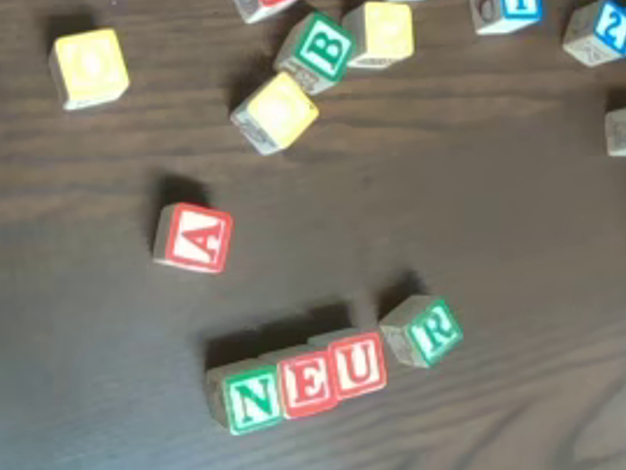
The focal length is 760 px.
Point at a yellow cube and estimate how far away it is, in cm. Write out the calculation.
Location: (87, 66)
Opposite edges: (80, 35), (97, 103)
Apparent size = sqrt((97 - 80)^2 + (103 - 35)^2) = 70 px
True size: about 3.3 cm
Distance from the camera = focal length * true size / apparent size = 760 * 3.3 / 70 = 35.8 cm
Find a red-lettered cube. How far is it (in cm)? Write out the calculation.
Location: (191, 245)
Opposite edges: (160, 230), (228, 246)
Apparent size = sqrt((228 - 160)^2 + (246 - 230)^2) = 70 px
True size: about 3.5 cm
Distance from the camera = focal length * true size / apparent size = 760 * 3.5 / 70 = 38.0 cm
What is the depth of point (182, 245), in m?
0.37
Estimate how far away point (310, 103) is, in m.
0.40
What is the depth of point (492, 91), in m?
0.49
